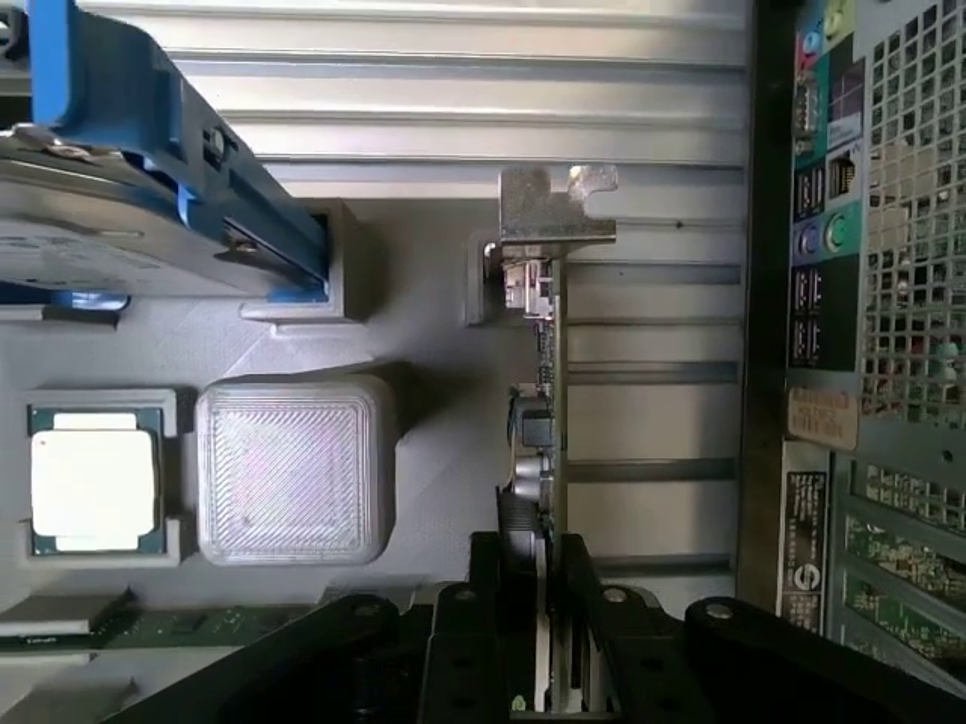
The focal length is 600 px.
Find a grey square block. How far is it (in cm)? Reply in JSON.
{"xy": [295, 469], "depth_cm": 8.4}
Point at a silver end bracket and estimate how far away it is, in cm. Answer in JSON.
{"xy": [553, 210], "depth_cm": 12.7}
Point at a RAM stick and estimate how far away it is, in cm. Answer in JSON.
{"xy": [151, 628], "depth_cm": 21.3}
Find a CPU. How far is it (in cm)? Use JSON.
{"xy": [92, 480], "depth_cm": 20.6}
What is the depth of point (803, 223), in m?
0.205
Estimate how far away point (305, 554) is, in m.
0.085
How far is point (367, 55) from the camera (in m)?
0.226
